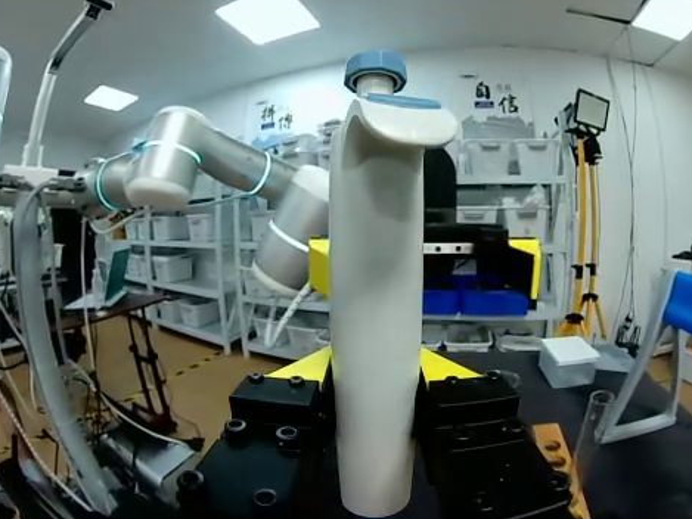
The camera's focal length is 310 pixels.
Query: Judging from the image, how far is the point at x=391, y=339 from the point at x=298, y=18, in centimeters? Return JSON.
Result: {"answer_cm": 245.8}
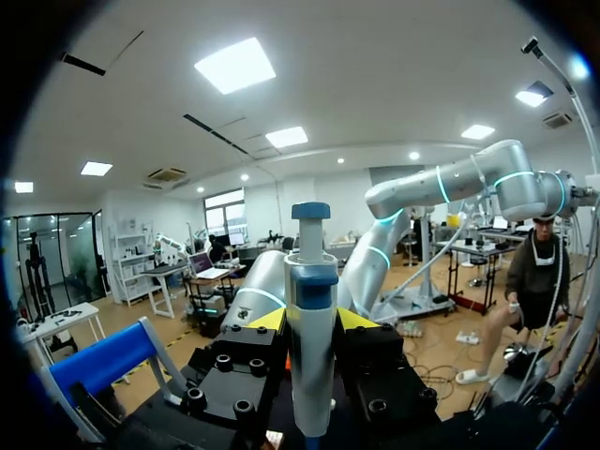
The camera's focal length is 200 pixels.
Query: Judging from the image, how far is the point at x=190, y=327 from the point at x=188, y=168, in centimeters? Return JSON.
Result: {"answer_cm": 298.3}
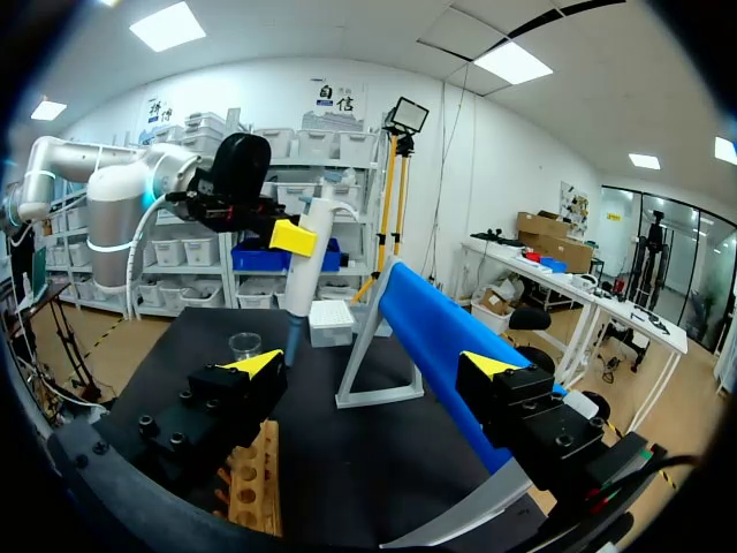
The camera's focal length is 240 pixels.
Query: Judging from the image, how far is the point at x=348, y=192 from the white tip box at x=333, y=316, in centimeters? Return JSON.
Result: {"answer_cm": 129.0}
